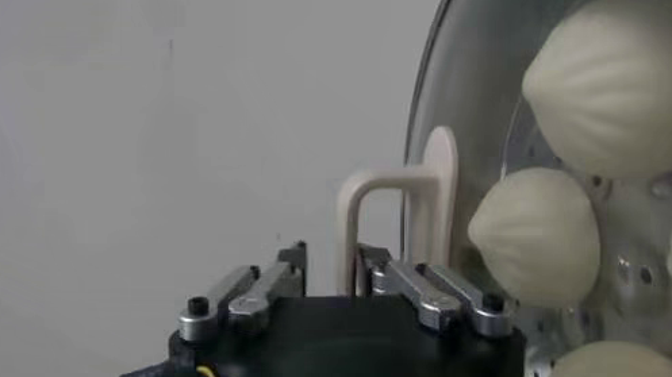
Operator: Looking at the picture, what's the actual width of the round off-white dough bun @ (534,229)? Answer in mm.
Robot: Roughly 59 mm
